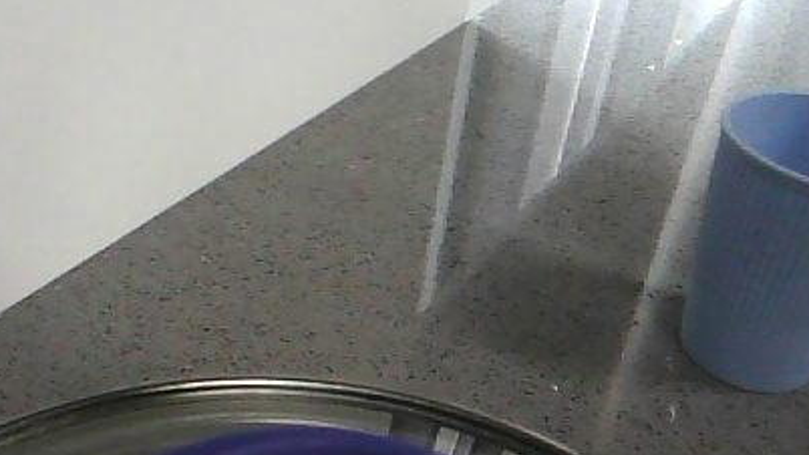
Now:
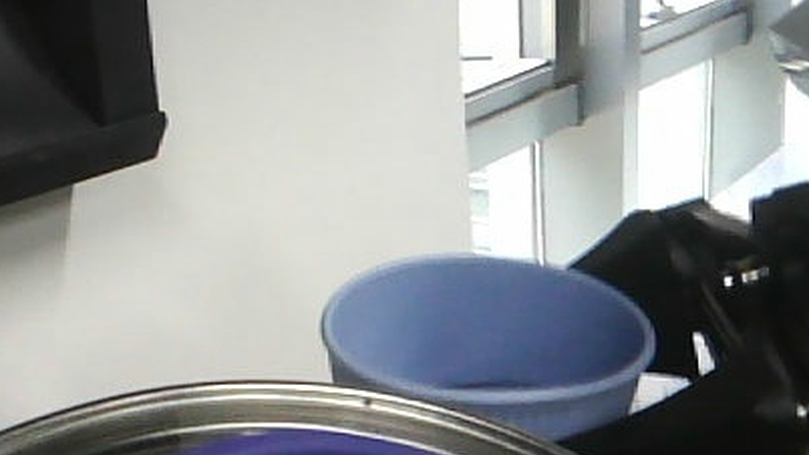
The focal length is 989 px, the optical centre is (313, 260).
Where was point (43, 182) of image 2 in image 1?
out of view
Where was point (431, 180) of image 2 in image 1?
out of view
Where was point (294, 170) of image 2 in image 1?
out of view
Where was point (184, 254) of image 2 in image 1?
out of view
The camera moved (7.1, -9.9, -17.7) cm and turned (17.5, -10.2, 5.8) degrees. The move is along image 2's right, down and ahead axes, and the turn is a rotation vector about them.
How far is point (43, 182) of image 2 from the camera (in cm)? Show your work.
In image 1: out of view, so can't triangulate
Depth by eye ≈ 43.5 cm
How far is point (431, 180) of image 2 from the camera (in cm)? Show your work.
In image 1: out of view, so can't triangulate
Depth by eye ≈ 80.1 cm
